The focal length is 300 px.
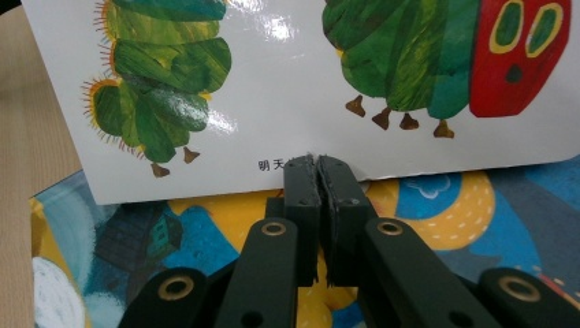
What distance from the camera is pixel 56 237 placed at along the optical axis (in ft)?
0.42

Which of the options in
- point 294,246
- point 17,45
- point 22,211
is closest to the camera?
point 294,246

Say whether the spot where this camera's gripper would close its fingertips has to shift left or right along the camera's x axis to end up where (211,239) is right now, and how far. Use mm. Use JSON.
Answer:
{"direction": "left", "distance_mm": 38}

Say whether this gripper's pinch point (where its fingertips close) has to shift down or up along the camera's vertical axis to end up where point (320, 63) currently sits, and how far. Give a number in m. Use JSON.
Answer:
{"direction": "up", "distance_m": 0.037}

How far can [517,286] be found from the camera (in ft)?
0.17

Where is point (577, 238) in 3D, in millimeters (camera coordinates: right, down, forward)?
(89, 23, 91)

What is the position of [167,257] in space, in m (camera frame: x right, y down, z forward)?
(-0.046, 0.036, 0.112)

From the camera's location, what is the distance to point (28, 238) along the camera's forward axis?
16.6 cm

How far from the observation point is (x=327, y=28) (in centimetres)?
9.8

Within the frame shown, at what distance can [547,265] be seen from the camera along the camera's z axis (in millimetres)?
89

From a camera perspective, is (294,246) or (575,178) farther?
(575,178)

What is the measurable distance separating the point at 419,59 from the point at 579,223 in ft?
0.24

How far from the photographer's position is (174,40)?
3.98 inches

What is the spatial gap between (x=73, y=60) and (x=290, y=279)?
0.11 meters

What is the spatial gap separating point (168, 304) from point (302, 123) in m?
0.06

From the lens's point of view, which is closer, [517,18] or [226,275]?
[226,275]

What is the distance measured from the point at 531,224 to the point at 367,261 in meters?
0.07

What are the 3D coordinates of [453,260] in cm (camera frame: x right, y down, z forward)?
(5.2, 3.1, 9.4)

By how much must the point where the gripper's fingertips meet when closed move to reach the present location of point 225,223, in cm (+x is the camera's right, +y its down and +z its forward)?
(-3.4, 1.7, 0.3)

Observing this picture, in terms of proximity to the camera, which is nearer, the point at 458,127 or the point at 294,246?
the point at 294,246

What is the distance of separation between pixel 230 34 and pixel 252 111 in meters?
0.03

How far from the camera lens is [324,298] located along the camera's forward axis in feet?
0.31

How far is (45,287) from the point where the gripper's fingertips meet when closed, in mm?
112

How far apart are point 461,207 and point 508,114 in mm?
35

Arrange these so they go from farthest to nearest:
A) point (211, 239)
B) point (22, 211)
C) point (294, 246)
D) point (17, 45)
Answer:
point (17, 45) > point (22, 211) > point (211, 239) > point (294, 246)

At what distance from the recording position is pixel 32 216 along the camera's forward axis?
136 mm

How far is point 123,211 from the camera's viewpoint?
128 millimetres
